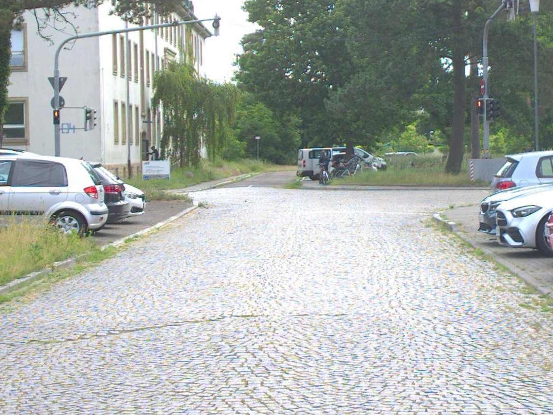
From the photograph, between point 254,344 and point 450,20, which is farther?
point 450,20

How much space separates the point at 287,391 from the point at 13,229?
16479 millimetres

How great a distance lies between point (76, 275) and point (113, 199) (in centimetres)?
730

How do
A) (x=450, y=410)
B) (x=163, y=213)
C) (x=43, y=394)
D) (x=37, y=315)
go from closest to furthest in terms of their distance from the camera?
(x=450, y=410)
(x=43, y=394)
(x=37, y=315)
(x=163, y=213)

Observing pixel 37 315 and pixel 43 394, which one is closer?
pixel 43 394

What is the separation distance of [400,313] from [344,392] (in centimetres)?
489

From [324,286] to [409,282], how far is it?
3.67 ft

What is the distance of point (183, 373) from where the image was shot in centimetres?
1101

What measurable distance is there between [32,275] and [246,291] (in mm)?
3852

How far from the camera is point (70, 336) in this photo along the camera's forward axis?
13.6m

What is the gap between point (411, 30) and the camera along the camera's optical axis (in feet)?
232

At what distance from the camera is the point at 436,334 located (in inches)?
524

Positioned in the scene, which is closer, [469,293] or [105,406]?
[105,406]

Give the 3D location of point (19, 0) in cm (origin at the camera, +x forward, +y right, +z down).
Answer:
(4395, -698, -557)

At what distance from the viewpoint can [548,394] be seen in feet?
33.1

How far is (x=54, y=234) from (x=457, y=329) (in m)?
12.1

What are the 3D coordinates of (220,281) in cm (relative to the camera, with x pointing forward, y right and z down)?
(1871, -65, 84)

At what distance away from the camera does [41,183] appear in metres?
27.7

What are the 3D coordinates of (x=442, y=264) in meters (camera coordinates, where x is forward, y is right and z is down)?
(21.35, 2.20, 0.75)

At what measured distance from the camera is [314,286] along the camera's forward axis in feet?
58.6

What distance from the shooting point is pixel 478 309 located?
15.8 meters

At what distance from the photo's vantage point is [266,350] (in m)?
12.1

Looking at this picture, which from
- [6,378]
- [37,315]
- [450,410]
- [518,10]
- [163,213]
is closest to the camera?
[450,410]
